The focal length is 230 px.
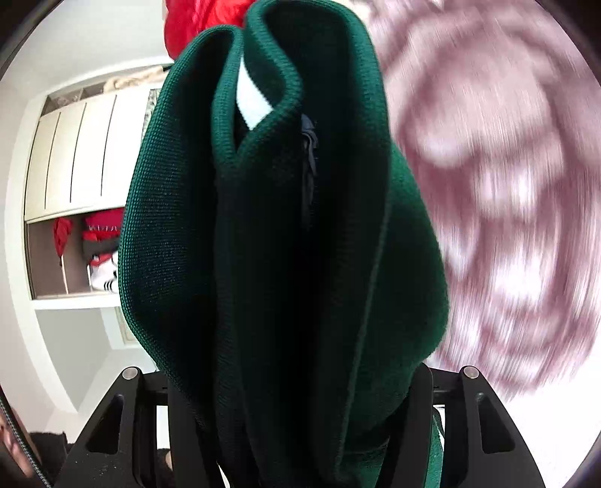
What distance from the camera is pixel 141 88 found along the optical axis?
101.9 centimetres

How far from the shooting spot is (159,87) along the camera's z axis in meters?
1.08

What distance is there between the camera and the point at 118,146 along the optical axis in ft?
3.47

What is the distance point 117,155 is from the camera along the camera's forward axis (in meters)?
1.07
